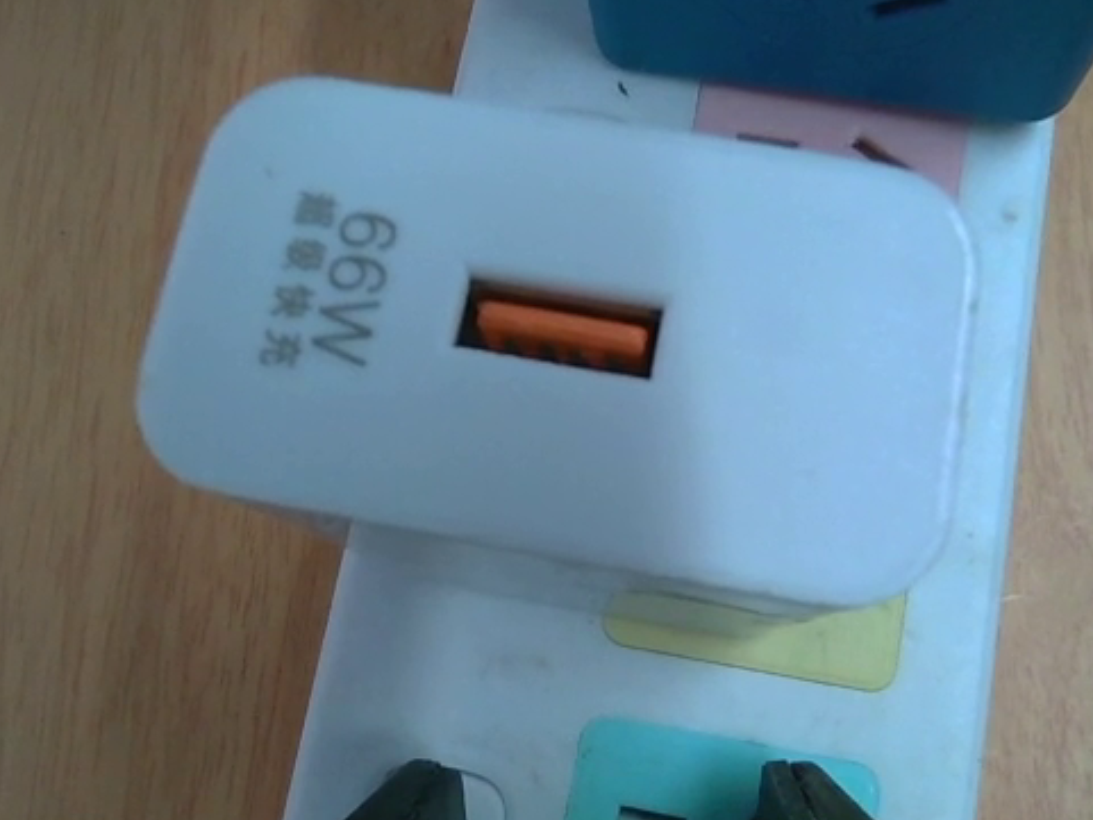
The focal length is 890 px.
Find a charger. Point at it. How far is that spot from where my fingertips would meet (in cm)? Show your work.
Where the fingertips would meet: at (612, 812), depth ~ 9.5 cm
Charger: at (580, 357), depth ~ 5.8 cm
Forward = object depth - fingertip depth = 5.8 - 9.5 = -3.7 cm
Right of the fingertips ~ -0.2 cm
Down from the fingertips ~ -4.3 cm
Straight-line distance = sqrt(forward**2 + right**2 + down**2) = sqrt((-3.7)**2 + (-0.2)**2 + (-4.3)**2) = 5.7 cm
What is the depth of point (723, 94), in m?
0.112
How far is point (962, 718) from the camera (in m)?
0.101
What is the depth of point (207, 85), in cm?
15.6
